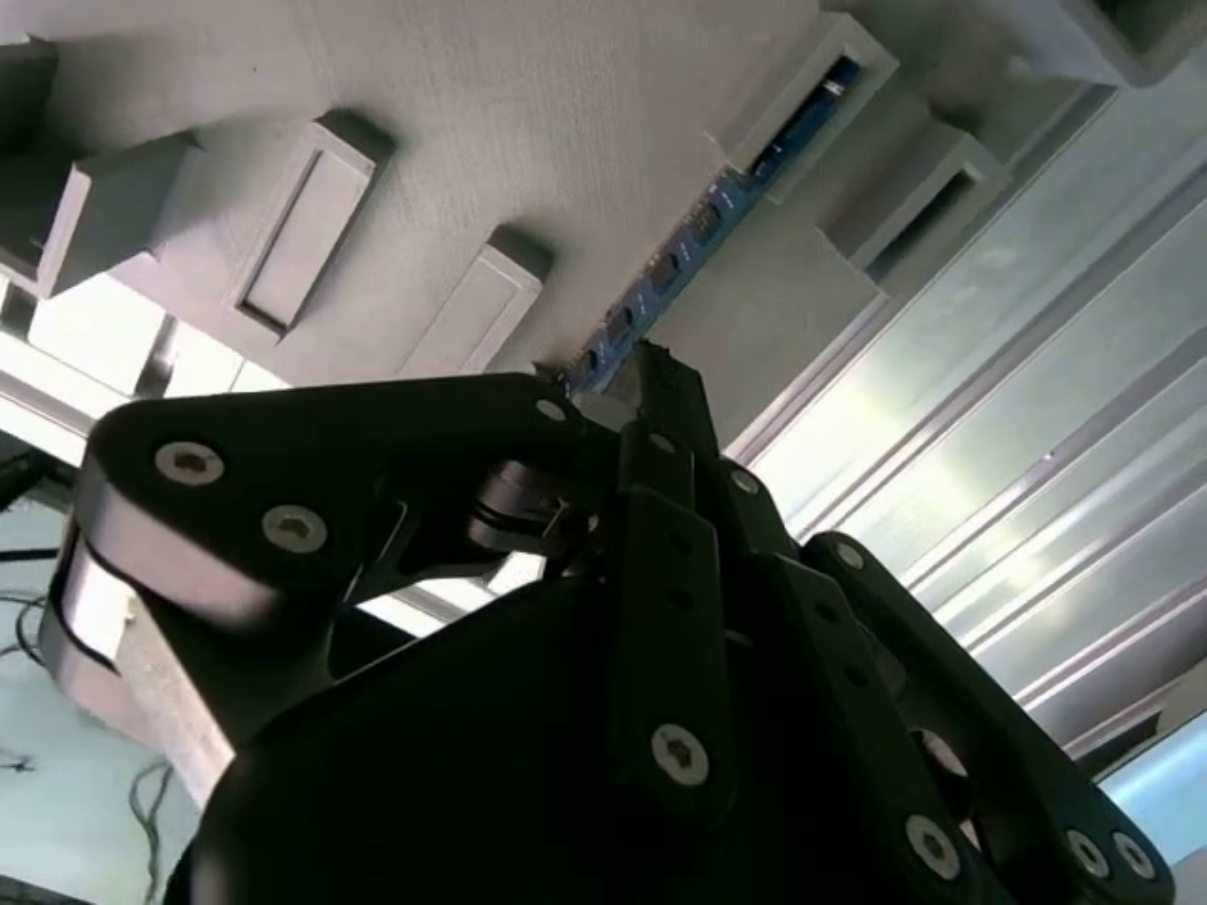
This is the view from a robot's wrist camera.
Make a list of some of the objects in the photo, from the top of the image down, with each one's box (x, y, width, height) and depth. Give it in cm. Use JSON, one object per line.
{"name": "gray plastic slot holder", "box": [707, 13, 191, 191], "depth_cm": 15.6}
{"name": "gray plastic slot holder", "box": [0, 40, 192, 258], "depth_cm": 15.3}
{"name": "gray plastic slot holder", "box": [226, 111, 166, 230], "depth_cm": 17.4}
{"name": "gray plastic slot holder", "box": [822, 121, 183, 164], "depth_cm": 16.0}
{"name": "gray plastic slot holder", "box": [400, 226, 151, 153], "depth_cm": 18.5}

